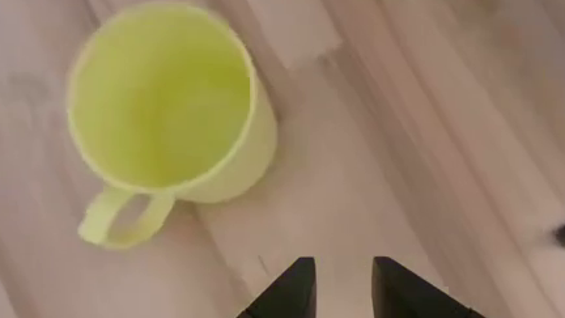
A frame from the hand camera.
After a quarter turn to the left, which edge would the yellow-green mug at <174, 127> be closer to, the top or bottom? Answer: Bottom
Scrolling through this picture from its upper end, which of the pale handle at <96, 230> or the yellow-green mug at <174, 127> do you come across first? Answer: The yellow-green mug
